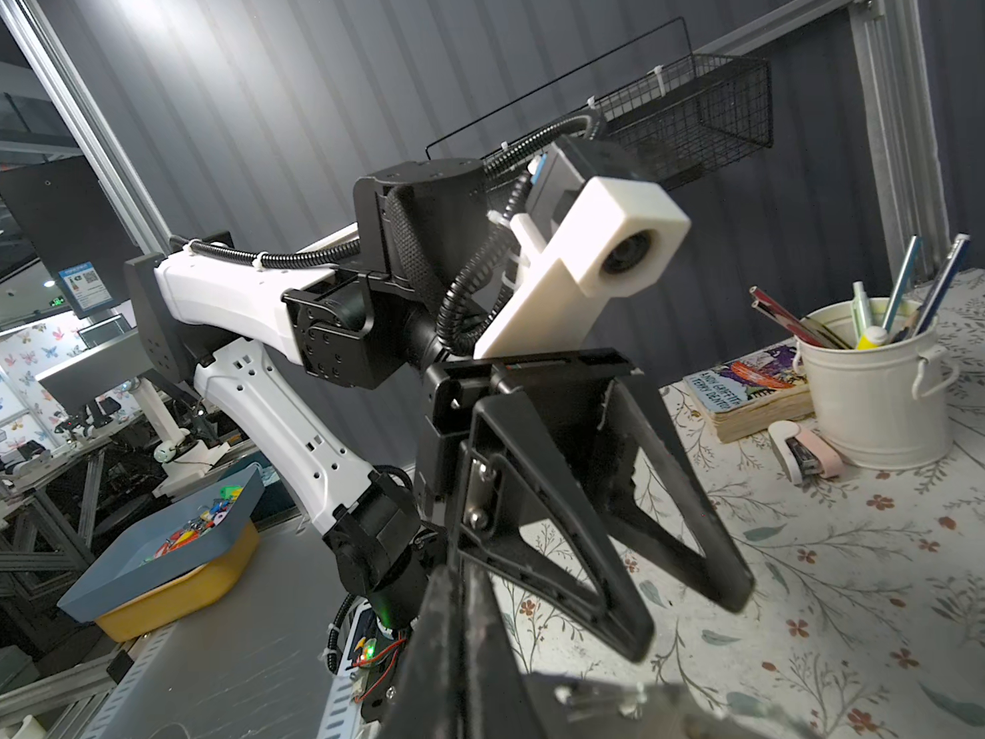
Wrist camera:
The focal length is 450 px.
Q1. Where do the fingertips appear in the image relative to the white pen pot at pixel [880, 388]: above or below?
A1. Below.

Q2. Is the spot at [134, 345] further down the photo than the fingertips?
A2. No.

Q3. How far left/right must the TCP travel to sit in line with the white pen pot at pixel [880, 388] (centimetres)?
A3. Right by 34.8 cm.

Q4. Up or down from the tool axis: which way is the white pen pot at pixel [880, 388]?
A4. Down.

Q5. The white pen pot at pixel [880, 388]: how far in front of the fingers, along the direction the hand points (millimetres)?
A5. 245 mm.

